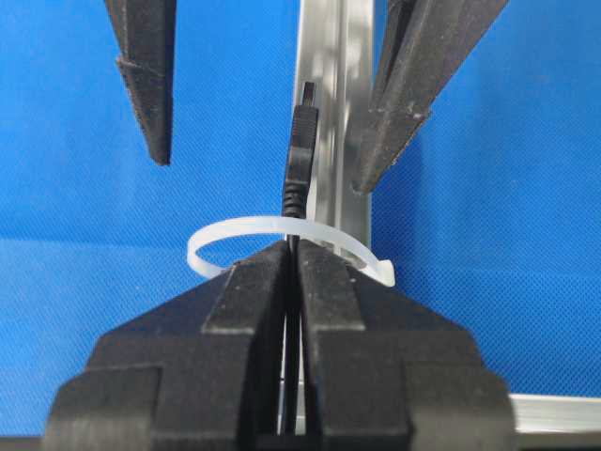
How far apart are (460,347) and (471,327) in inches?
5.94

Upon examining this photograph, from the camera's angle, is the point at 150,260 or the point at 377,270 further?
the point at 150,260

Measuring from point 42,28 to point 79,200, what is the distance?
0.304 ft

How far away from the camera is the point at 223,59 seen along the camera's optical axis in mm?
269

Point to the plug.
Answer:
[300, 141]

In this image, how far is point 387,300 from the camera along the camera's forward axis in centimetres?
9.5

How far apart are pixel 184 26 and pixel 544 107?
16.1 cm

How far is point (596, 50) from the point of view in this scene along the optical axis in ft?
0.868

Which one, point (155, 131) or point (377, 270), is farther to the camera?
point (377, 270)

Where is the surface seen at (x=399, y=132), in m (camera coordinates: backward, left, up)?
(-0.128, -0.022, 0.021)

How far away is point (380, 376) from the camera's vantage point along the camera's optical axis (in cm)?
7.1

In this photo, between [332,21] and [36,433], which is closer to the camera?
[36,433]

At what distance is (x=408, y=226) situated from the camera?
0.772 feet

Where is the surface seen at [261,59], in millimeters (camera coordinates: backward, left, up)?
(-269, 15, 77)

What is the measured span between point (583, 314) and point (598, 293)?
0.010 metres

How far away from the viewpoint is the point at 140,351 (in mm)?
75

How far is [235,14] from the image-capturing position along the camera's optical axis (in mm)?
278

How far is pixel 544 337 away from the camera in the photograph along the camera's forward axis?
0.217m
